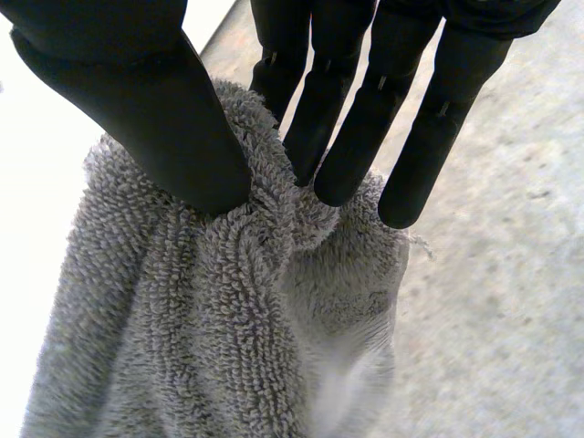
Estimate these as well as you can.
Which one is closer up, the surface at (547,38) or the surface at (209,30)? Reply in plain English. The surface at (547,38) is closer to the camera.
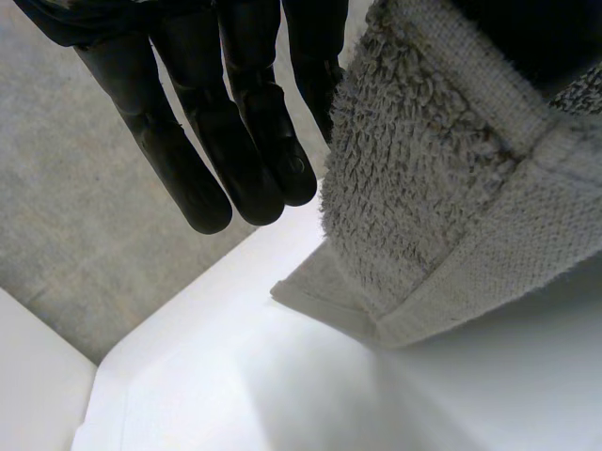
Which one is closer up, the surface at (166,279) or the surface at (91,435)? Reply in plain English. The surface at (91,435) is closer to the camera.
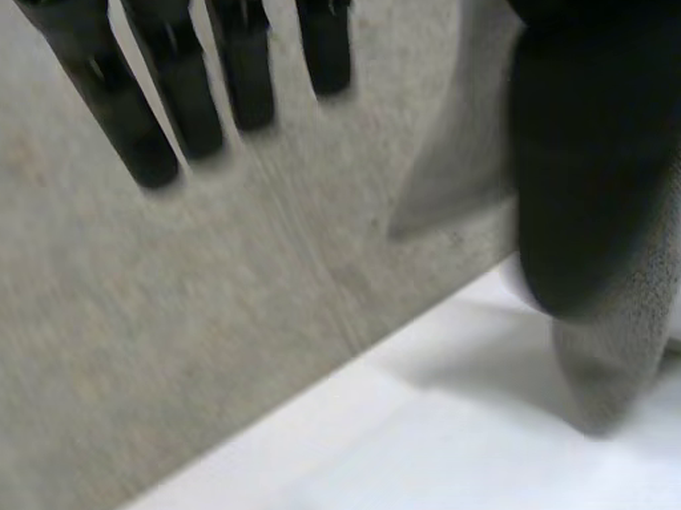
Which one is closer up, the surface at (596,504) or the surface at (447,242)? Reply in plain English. The surface at (596,504) is closer to the camera.
